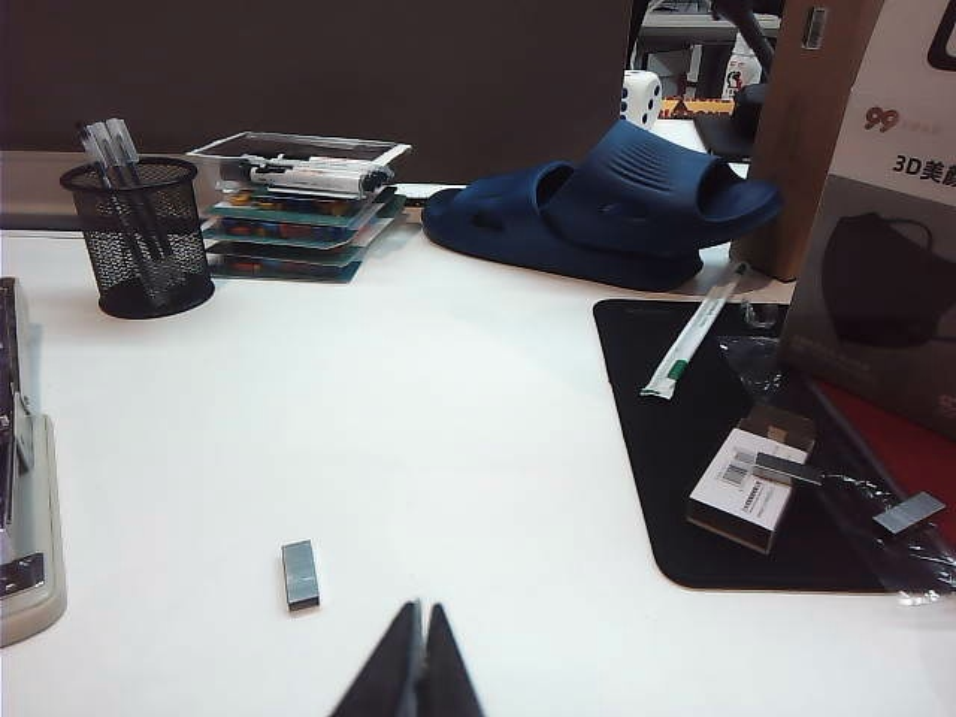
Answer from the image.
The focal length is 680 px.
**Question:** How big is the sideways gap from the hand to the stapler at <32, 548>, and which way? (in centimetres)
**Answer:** 19.0 cm left.

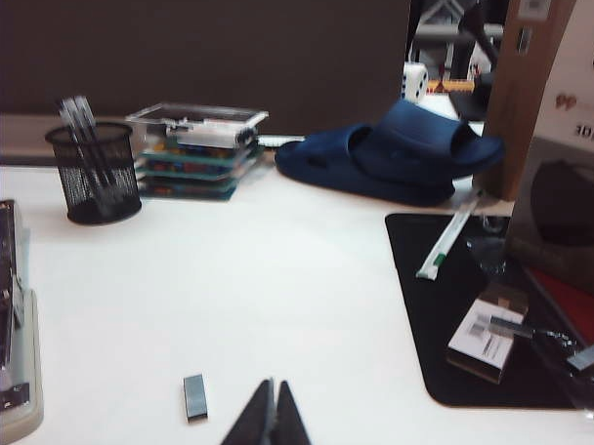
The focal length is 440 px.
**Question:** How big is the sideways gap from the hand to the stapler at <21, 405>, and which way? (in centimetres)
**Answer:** 17.9 cm left.

